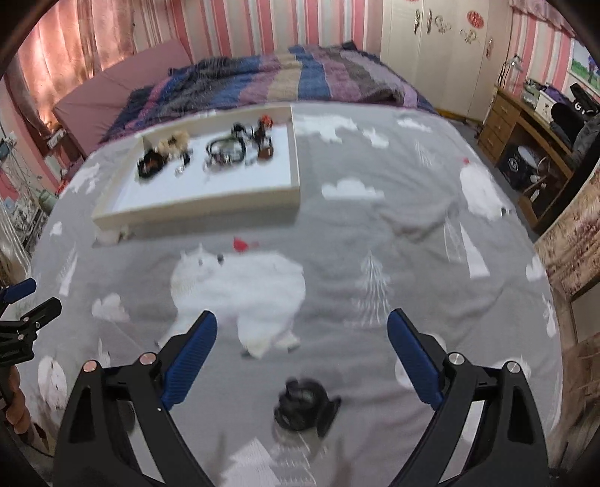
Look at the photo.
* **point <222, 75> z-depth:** 51.1 in.
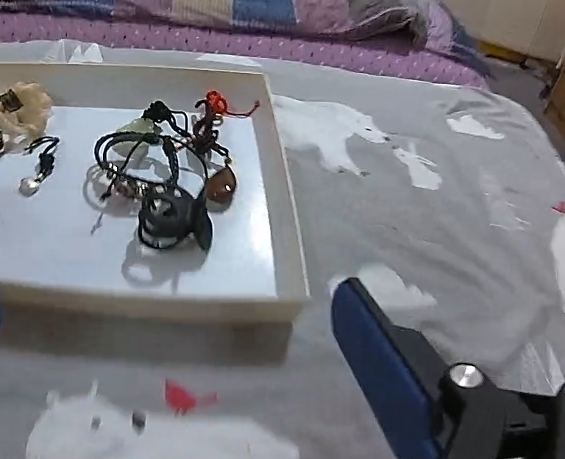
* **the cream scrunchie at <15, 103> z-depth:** 13.3 in.
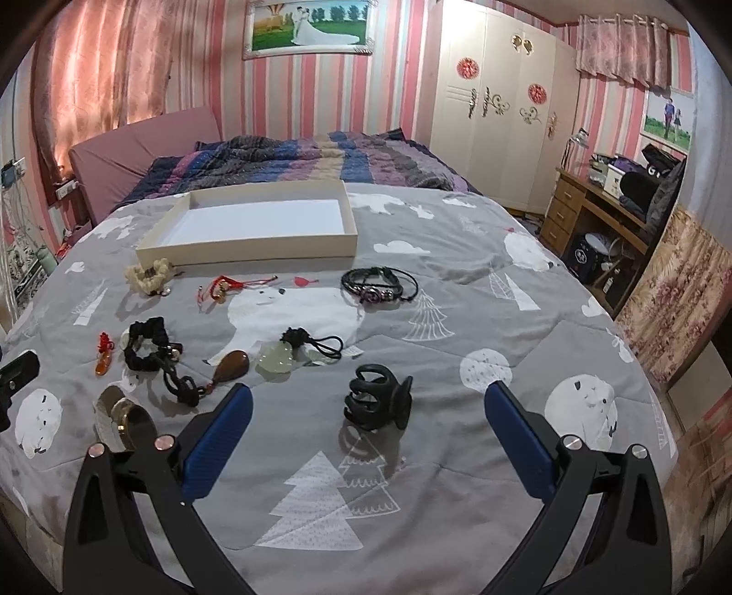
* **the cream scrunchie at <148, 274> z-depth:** 11.5 in.
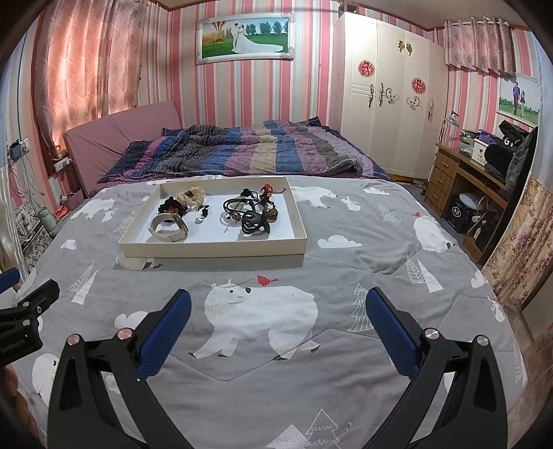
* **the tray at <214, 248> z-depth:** 12.5 in.
